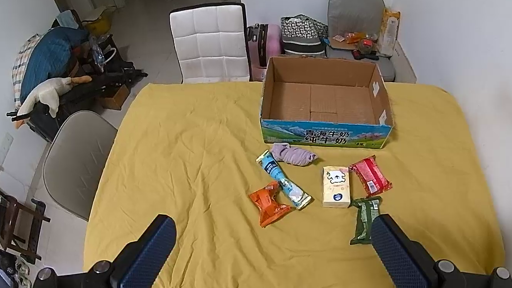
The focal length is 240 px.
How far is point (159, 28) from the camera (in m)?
2.596
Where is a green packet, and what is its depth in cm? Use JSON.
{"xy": [366, 207], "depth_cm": 50.6}
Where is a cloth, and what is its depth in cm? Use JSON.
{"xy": [188, 146], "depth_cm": 66.4}
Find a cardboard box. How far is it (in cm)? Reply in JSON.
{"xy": [314, 100], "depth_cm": 72.8}
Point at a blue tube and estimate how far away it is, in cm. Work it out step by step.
Pixel: (265, 160)
Endpoints: (262, 154), (306, 205)
Span in the image = √((306 − 262)² + (205 − 154)²) = 67 px
Actual span ≈ 17.5 cm
Distance = focal length × actual span / span in the image = 240 × 17.5 / 67 = 62.7 cm
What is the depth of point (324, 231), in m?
0.522
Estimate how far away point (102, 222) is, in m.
0.531
